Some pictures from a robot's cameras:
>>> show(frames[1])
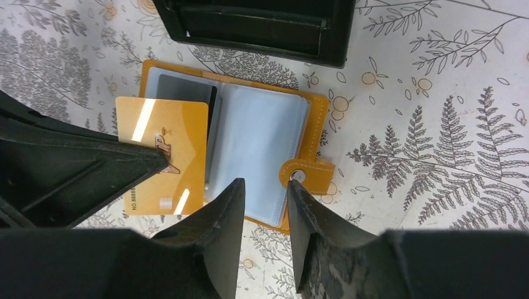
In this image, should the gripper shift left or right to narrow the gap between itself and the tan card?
Left.
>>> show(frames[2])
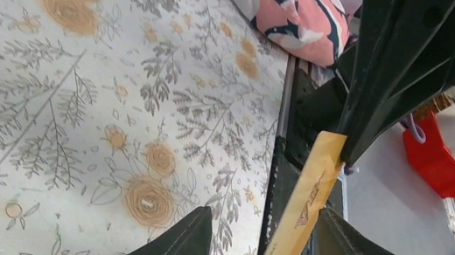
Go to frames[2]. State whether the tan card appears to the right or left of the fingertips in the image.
Right.
